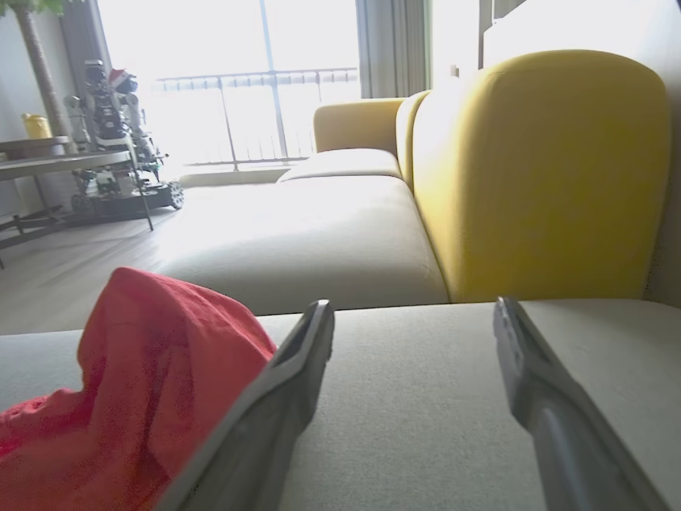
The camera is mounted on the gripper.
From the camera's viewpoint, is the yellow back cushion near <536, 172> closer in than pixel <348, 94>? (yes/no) Yes
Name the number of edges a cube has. Twelve edges.
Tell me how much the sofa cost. I can't tell its price from the photo.
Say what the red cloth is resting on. The red cloth is on the pale grey seat of the sofa.
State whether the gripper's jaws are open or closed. They are open.
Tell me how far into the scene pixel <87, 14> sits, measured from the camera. 11.9 ft
